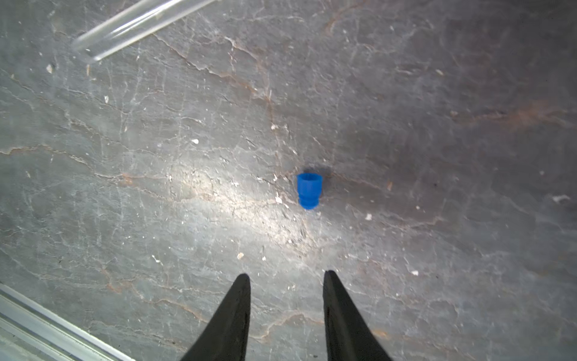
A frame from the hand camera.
Work out how much the end effector should move sideways and vertically to point at the bare tube.
A) 0.089 meters to the right, 0.116 meters up
B) 0.089 meters to the left, 0.116 meters up
C) 0.089 meters to the right, 0.116 meters down
D) 0.089 meters to the left, 0.116 meters down
B)
Q: fingertip offset to the blue stopper in gripper frame?
A) 0.015 meters to the right, 0.027 meters up, 0.051 meters forward
B) 0.015 meters to the right, 0.027 meters down, 0.051 meters forward
A)
How far ahead of the fingertips, in the direction they point, is the bare tube?
A) 0.049 meters
B) 0.013 meters
C) 0.097 meters
D) 0.025 meters
C)
